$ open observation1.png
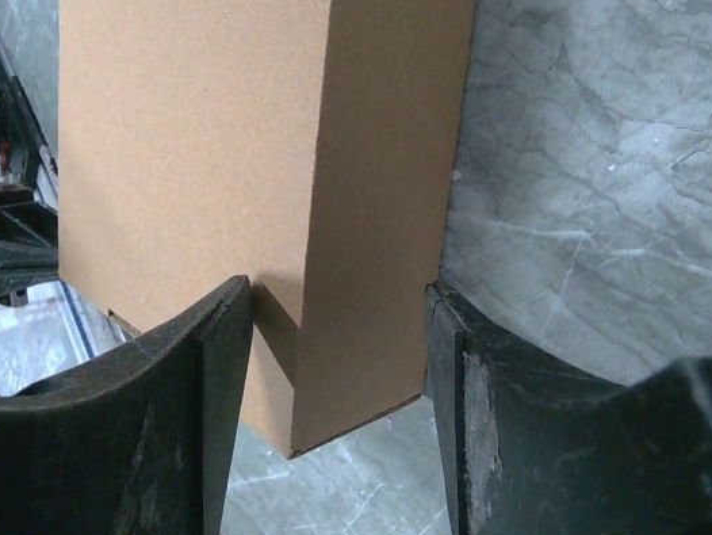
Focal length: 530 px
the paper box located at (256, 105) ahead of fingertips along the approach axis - 0.031 m
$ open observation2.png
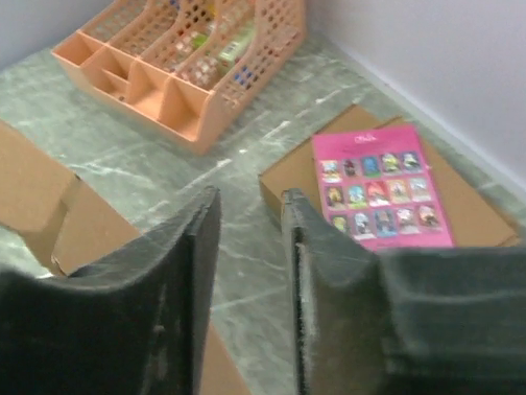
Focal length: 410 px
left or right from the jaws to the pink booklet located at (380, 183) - Right
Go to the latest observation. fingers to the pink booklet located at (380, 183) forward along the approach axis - 0.184 m
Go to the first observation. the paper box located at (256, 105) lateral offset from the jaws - 0.025 m left
